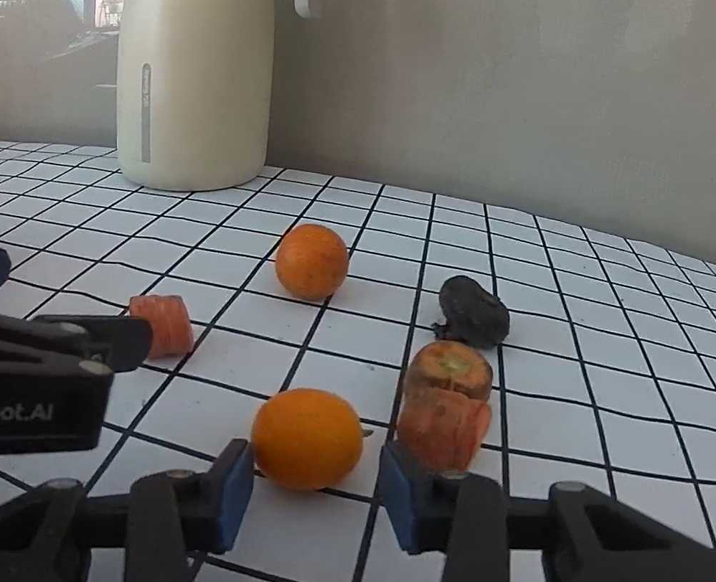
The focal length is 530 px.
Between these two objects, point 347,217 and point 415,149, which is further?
point 415,149

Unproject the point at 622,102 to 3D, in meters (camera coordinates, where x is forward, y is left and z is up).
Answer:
(0.441, -0.252, 0.180)

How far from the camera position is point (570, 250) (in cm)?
41.4

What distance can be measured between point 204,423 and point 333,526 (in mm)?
66

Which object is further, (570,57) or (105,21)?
(105,21)

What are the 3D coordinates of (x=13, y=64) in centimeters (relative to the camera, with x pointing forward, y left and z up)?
(52.8, 42.6, 29.5)

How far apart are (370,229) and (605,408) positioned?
0.707 ft

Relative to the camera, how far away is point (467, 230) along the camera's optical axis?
418mm

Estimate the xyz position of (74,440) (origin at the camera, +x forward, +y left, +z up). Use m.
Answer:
(0.098, 0.060, -0.031)

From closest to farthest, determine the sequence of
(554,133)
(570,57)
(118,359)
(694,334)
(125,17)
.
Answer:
(118,359)
(694,334)
(125,17)
(570,57)
(554,133)

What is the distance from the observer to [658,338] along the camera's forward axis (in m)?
0.307

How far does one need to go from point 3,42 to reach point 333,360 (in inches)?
24.49

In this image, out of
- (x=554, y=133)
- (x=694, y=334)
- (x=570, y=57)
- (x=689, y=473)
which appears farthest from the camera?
(x=554, y=133)

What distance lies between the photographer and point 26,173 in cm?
42.9

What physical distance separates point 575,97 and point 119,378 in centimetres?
44.6

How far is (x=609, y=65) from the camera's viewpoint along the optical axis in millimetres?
430

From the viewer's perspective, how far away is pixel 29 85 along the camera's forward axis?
0.537 metres

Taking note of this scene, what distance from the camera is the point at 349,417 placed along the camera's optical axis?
0.168m

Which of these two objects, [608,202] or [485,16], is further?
[608,202]

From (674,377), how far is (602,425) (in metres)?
0.083

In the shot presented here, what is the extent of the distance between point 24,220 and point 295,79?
0.284 metres

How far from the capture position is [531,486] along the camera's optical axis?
0.187 m

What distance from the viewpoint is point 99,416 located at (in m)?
0.103
